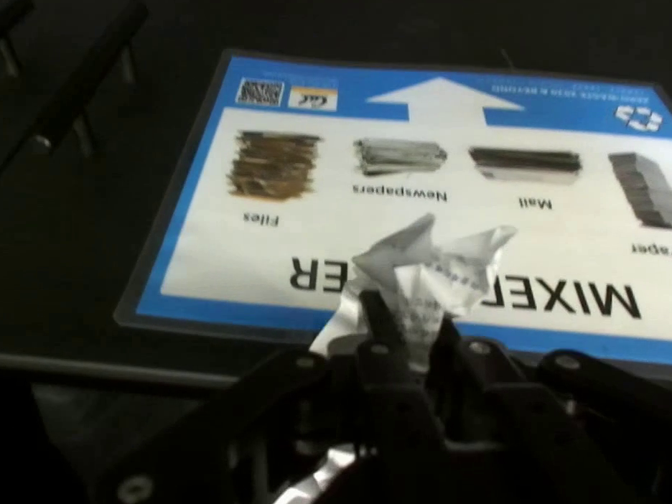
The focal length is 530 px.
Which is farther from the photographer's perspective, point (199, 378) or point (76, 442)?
point (76, 442)

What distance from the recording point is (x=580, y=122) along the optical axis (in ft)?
1.074

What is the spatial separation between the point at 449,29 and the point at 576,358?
349mm

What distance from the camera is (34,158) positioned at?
0.886 feet

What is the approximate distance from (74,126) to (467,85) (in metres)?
0.241

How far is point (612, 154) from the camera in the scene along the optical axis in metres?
0.306

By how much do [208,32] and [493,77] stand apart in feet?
0.672

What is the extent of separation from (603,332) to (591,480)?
6.27 inches

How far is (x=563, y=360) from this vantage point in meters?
0.122

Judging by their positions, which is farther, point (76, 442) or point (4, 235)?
point (76, 442)

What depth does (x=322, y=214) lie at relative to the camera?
0.256 metres

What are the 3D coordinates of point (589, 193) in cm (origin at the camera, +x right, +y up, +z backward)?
(13.0, 3.0, -28.0)

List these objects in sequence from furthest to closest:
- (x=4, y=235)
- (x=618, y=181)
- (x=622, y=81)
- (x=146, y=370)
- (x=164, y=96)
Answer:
(x=622, y=81)
(x=164, y=96)
(x=618, y=181)
(x=4, y=235)
(x=146, y=370)

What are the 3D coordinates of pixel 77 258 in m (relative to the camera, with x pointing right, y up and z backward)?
(-0.114, -0.003, -0.226)

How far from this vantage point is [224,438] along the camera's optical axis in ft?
0.301

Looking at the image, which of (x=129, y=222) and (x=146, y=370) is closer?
(x=146, y=370)

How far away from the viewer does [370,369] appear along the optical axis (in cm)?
11.2

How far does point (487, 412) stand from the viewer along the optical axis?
105 mm

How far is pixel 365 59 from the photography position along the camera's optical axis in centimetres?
36.8

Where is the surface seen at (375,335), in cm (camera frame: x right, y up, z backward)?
(1.0, -2.2, -13.8)

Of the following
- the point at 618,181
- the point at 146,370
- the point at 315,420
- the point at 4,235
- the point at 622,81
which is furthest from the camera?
the point at 622,81

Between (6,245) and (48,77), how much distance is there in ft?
0.487

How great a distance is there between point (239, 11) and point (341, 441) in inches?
14.94
